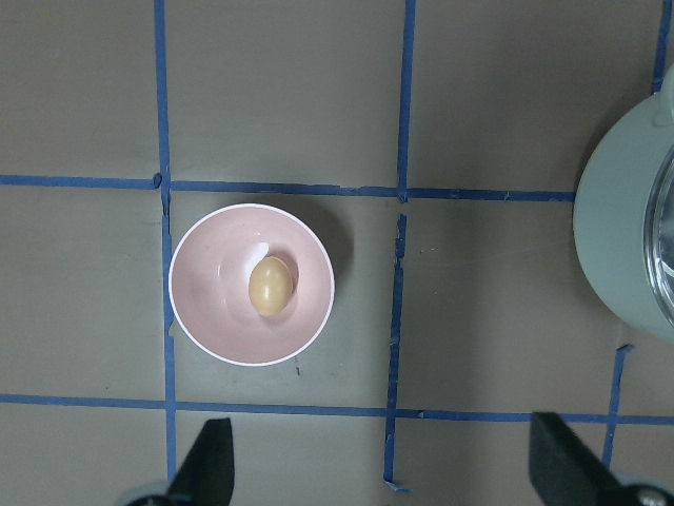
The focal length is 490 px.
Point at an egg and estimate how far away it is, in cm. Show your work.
Location: (270, 284)
Endpoints: (270, 256), (270, 315)
Apparent size = 315 - 256 = 59 px
Real size ≈ 5.8 cm
Depth = focal length * real size / apparent size = 490 * 5.8 / 59 = 48.2 cm
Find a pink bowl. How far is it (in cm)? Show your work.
Location: (218, 252)
Endpoints: (169, 284), (334, 284)
Apparent size = 334 - 169 = 165 px
Real size ≈ 15.3 cm
Depth = focal length * real size / apparent size = 490 * 15.3 / 165 = 45.4 cm
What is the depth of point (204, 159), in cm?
48.9
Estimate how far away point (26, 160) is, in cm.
49.1
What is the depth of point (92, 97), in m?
0.480
